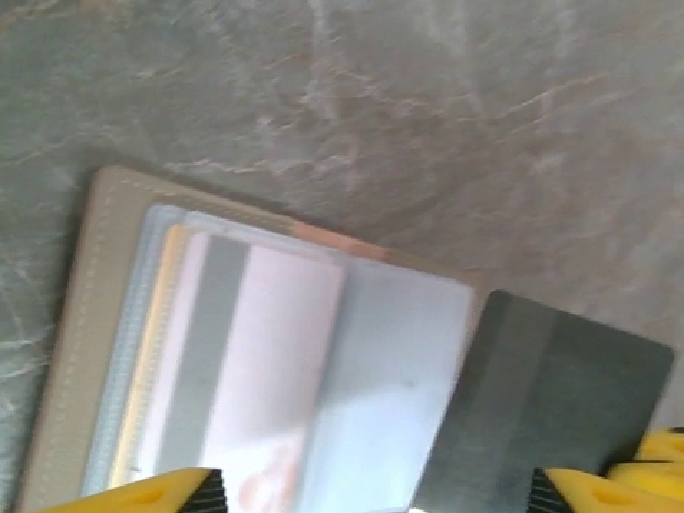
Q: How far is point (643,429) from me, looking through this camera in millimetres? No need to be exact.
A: 139 mm
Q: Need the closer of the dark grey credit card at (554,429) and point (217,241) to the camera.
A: The dark grey credit card at (554,429)
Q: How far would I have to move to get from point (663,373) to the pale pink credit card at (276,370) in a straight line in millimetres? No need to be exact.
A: 109 mm
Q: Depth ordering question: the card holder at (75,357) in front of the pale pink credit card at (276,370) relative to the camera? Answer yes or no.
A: Yes
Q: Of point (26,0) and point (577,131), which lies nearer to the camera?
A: Point (26,0)
